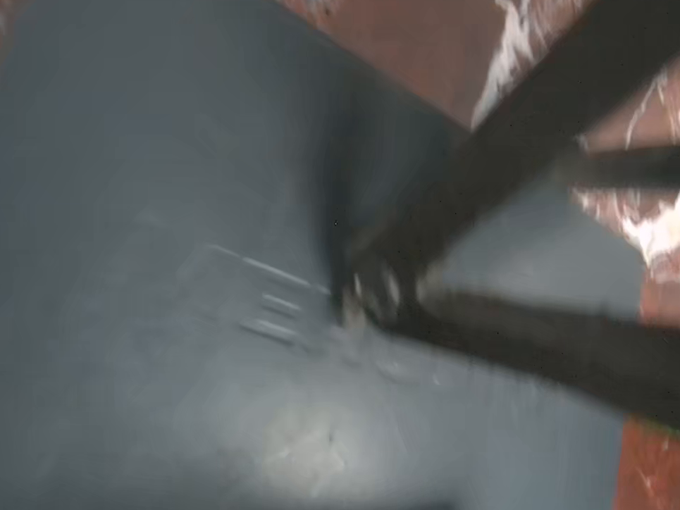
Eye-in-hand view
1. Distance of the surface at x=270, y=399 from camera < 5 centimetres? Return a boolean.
False
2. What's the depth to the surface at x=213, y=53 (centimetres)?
About 8.8 centimetres
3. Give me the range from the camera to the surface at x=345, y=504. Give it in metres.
About 0.086 metres
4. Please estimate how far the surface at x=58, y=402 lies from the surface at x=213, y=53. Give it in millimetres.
About 59 millimetres
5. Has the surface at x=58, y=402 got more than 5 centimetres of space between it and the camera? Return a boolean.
True
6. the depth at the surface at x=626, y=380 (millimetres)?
About 62 millimetres
